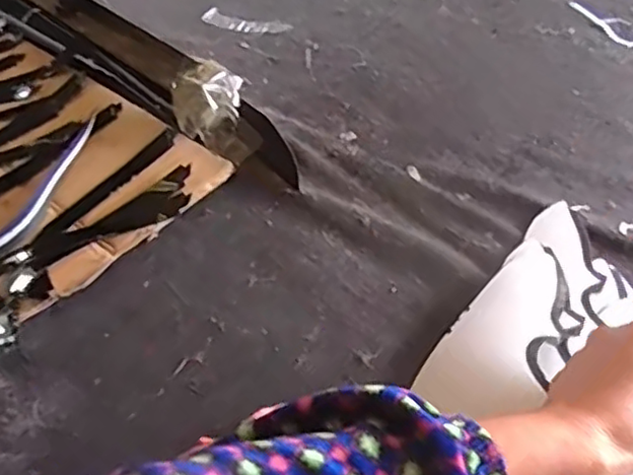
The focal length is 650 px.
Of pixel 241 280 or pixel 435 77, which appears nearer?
pixel 241 280

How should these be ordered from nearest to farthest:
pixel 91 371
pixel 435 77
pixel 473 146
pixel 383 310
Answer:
1. pixel 91 371
2. pixel 383 310
3. pixel 473 146
4. pixel 435 77

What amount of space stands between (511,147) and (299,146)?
195 millimetres

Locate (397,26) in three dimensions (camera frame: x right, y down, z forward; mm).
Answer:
(95, -248, 775)

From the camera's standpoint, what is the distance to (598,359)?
1.181 feet

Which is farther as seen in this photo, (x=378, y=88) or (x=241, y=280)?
(x=378, y=88)

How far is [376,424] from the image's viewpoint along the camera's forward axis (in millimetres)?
291

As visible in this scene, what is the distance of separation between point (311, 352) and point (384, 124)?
0.869 ft

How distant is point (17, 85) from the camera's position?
0.649 meters

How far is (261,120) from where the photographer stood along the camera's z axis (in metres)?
0.595

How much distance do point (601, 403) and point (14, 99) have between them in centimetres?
57.6

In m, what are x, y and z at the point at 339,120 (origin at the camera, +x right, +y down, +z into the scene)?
(0.022, -0.114, 0.638)

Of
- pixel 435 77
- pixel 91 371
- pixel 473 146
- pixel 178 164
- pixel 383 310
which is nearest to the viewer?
pixel 91 371

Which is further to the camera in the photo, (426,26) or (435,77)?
(426,26)

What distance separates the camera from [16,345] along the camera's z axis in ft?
1.441

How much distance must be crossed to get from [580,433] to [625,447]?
2.6 cm

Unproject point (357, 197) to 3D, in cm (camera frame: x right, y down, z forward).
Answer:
(3.4, -3.4, 55.6)

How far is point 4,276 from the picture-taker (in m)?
0.464

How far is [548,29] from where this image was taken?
29.99 inches

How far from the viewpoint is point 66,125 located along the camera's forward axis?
0.595 meters

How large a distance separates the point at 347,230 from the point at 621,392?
246 millimetres

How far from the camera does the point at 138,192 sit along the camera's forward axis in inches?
21.16

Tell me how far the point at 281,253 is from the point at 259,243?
0.021 meters
